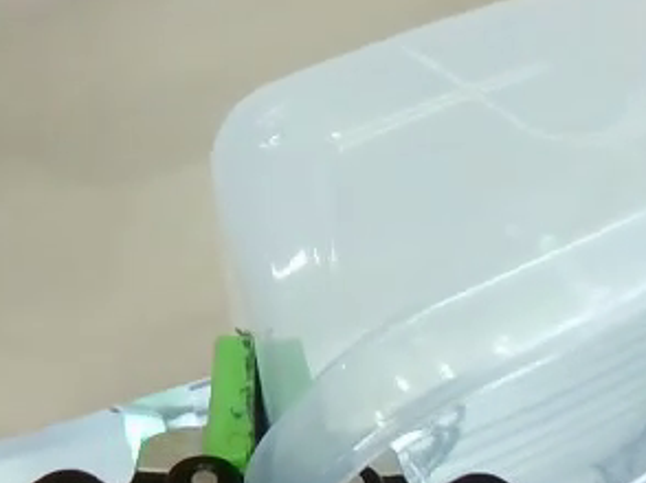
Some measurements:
1. Depth reading at the point at 115,115?
Options: 576 millimetres | 307 millimetres
307 millimetres
2. Does the point at 163,214 fall at a range of less than 150 millimetres from the camera?
Options: No | Yes
No
3. hey which is further back, the point at 106,5 or the point at 38,440
Options: the point at 106,5 | the point at 38,440
the point at 38,440
4. What's the distance to the point at 343,442 from the camera position?
Options: 63 millimetres | 115 millimetres
115 millimetres
